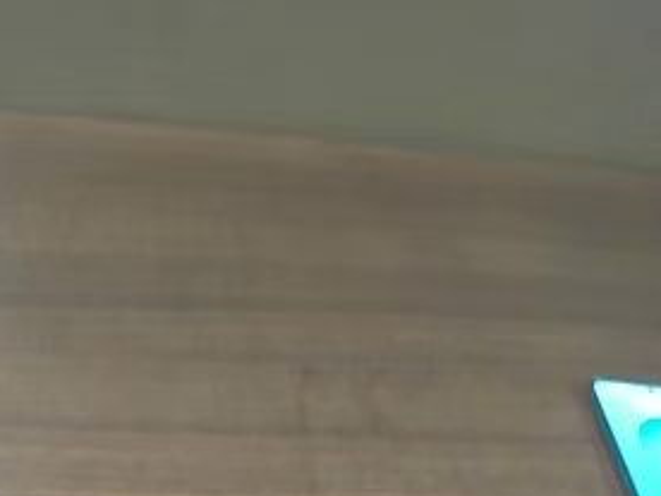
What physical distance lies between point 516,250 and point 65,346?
0.311 m

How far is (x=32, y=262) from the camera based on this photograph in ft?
1.458

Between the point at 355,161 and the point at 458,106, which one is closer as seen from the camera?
the point at 355,161

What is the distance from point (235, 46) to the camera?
0.622 metres

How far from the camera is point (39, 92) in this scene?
2.030 feet

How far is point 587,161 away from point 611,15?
12.2cm

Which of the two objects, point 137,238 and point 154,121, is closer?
point 137,238

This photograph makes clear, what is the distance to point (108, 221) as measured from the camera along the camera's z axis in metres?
0.493

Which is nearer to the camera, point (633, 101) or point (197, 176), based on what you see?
point (197, 176)

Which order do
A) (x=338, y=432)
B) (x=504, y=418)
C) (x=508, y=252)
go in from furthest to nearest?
(x=508, y=252), (x=504, y=418), (x=338, y=432)

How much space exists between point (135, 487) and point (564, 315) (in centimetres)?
28.9

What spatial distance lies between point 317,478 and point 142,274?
174 millimetres

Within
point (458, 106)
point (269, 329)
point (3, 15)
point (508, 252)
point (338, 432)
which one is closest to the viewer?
point (338, 432)

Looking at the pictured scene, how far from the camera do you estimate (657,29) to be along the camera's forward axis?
26.02 inches

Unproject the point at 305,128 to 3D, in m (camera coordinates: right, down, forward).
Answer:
(-0.022, -0.100, 0.664)

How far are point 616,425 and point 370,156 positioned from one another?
30.7cm

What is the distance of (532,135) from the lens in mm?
701

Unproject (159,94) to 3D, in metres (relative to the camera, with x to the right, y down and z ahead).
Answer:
(-0.140, -0.123, 0.634)

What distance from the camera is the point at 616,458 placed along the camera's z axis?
0.385m

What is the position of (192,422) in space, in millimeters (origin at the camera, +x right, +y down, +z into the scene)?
(-65, 83, 359)

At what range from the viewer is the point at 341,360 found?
1.362 feet

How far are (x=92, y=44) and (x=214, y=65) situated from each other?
0.313 feet

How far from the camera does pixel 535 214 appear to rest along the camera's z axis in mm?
598
